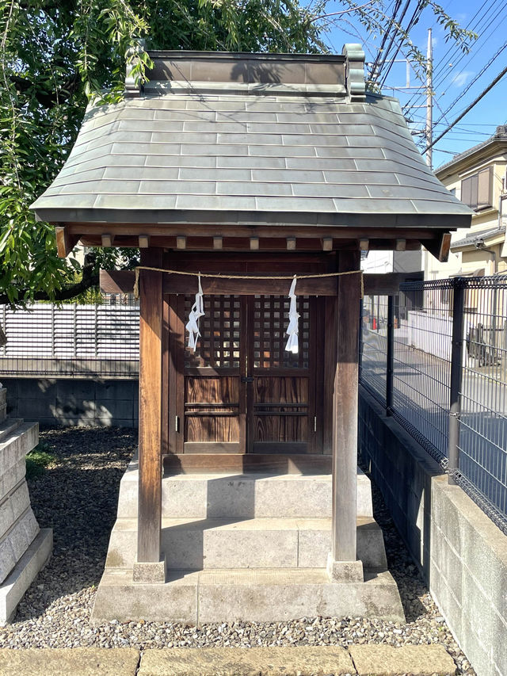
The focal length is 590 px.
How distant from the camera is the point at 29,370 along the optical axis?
43.0 ft

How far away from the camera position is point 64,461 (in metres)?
10.2

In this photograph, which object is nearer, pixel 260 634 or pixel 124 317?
pixel 260 634

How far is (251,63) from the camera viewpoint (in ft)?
19.5

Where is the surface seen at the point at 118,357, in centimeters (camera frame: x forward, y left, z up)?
(1341, 309, -43)

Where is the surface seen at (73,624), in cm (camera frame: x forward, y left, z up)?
(507, 156, -247)

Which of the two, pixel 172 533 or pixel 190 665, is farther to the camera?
pixel 172 533

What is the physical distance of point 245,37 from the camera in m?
8.59

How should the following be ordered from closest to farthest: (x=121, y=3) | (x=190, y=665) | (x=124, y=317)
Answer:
1. (x=190, y=665)
2. (x=121, y=3)
3. (x=124, y=317)

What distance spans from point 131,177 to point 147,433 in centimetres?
217

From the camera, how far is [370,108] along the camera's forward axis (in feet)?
19.3

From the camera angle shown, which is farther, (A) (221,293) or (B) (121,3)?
(B) (121,3)

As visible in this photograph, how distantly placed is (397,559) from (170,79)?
222 inches

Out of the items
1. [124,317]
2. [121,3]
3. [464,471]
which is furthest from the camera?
[124,317]

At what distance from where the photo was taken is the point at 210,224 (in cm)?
450

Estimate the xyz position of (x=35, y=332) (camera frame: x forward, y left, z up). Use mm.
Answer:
(13570, 5050, 128)

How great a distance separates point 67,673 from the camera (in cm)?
434

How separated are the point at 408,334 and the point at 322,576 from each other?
3.54 m

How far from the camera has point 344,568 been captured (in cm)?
521

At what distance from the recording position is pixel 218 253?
562 cm

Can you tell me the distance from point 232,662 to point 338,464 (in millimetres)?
1793

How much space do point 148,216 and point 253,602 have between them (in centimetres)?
342

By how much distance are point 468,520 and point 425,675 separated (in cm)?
117
